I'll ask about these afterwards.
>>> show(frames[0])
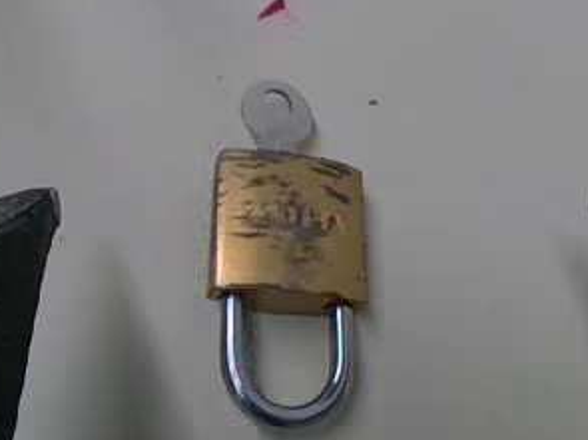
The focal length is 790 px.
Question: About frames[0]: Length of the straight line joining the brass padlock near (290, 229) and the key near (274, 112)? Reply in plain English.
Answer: Estimated: 1.1 inches.

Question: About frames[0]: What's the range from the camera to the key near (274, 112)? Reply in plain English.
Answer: I'd estimate 5.7 inches.

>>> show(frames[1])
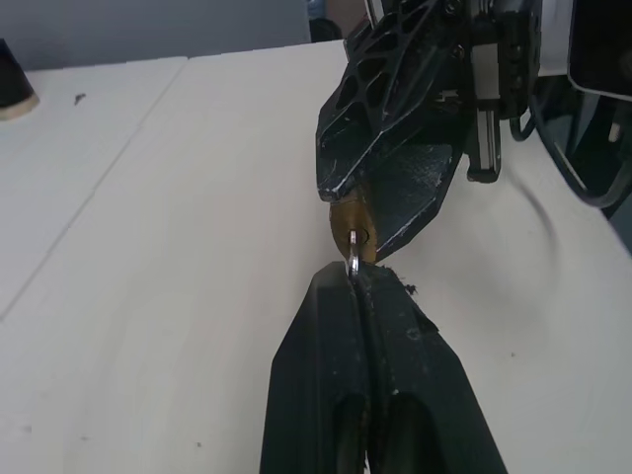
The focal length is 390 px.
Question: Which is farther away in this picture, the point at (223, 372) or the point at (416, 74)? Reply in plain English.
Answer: My answer is the point at (223, 372).

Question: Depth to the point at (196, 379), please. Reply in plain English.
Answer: Around 7.8 inches.

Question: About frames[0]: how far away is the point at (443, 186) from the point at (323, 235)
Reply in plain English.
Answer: I get 1.1 inches.

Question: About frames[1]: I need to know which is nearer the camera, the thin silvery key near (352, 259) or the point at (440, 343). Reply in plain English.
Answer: That would be the point at (440, 343).

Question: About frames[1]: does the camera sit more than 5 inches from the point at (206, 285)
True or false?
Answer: True.

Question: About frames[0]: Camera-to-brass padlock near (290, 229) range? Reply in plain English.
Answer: That's 5.0 inches.

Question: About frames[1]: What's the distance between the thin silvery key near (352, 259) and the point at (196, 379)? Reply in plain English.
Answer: I'd say 5.7 inches.

